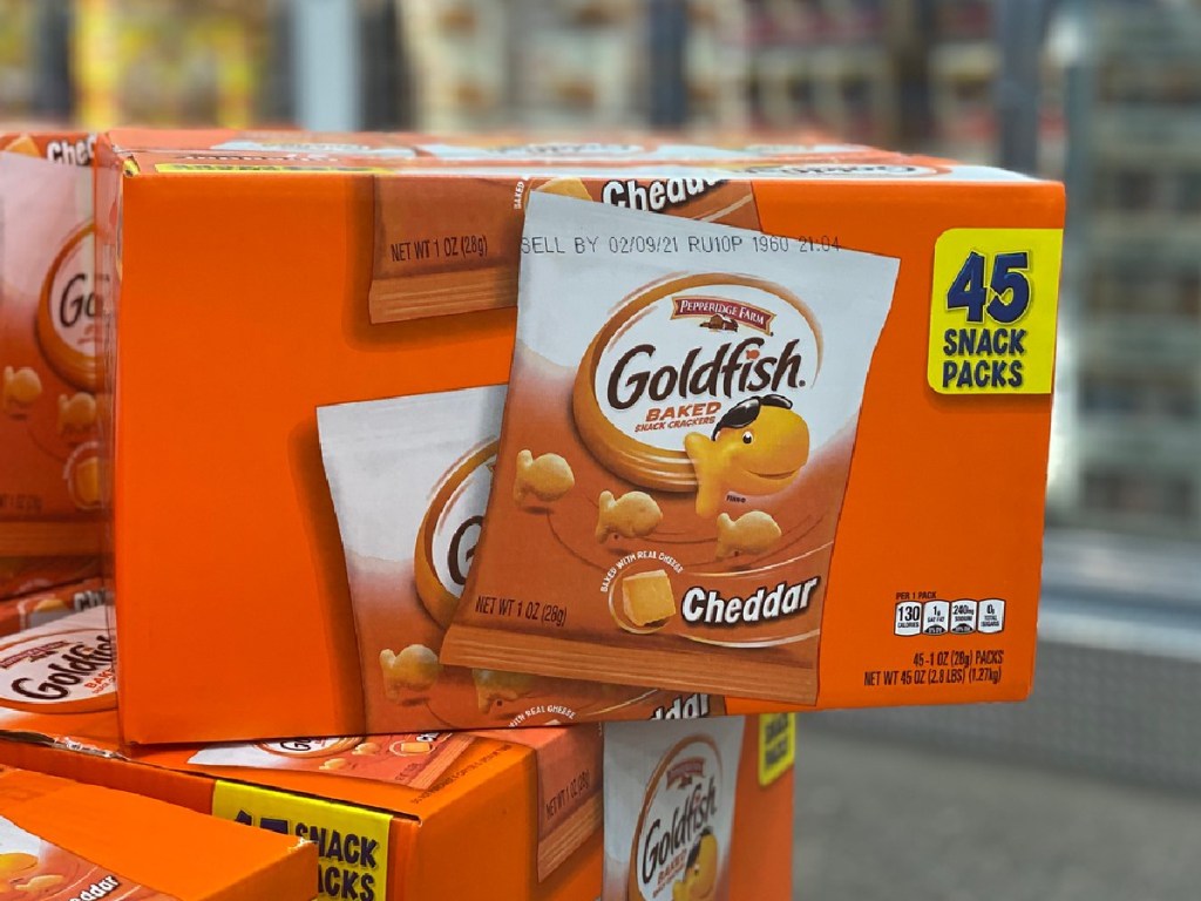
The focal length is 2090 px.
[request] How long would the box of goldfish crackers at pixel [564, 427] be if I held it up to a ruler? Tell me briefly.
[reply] Around 39.6 cm long.
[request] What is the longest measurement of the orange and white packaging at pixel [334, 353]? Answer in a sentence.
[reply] I make the orange and white packaging at pixel [334, 353] about 39.4 cm.
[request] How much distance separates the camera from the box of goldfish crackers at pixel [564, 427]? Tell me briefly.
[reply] Roughly 87.3 cm.
